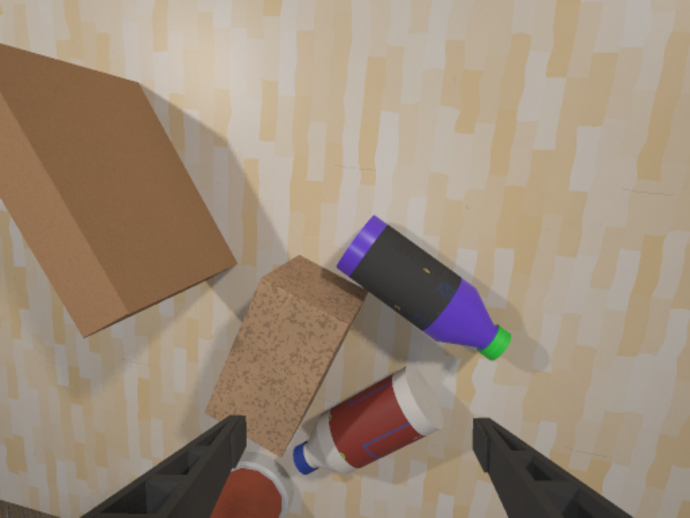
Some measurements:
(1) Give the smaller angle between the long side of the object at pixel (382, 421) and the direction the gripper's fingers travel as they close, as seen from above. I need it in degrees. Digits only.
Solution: 36
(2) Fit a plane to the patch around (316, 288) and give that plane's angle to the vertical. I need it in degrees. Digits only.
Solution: 0
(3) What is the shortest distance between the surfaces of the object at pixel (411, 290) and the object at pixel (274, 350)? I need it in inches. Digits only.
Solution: 0.4
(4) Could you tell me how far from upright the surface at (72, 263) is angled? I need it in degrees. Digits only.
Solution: 90
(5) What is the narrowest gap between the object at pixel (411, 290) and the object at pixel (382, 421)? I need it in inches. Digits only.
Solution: 1.6
